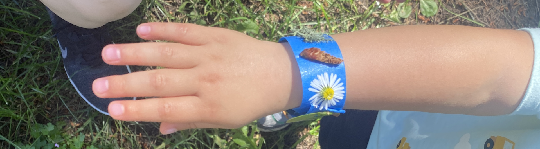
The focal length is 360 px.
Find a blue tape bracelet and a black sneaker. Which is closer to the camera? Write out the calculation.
Blue tape bracelet: at (319, 75), depth ≈ 23.3 cm
Black sneaker: at (86, 59), depth ≈ 38.1 cm
Depths: 23.3 < 38.1
Answer: blue tape bracelet
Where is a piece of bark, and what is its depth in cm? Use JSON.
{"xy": [320, 56], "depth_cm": 23.3}
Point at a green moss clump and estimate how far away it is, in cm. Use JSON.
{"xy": [310, 34], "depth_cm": 25.0}
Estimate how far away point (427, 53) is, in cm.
23.1
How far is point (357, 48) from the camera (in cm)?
23.8
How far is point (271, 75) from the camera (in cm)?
24.0
